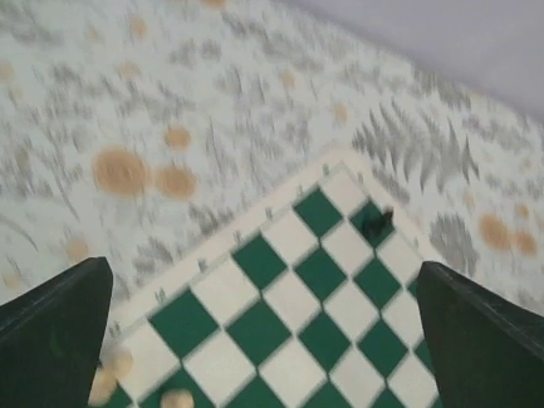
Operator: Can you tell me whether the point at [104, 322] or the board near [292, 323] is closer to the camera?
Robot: The point at [104, 322]
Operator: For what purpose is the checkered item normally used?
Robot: It is normally used for playing board games such as chess.
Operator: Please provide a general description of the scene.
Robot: A green and white checkered board lies on a pale surface patterned with grey leaves and tan round shapes. A dark piece stands near the far corner of the board, and a few pale, rounded pieces are visible at the lower left. Two dark gripper fingers extend into view from the left and right edges.
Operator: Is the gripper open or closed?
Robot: Open
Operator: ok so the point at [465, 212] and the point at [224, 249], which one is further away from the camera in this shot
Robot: The point at [465, 212]
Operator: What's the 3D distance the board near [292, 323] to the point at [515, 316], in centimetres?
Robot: Around 29.4 centimetres
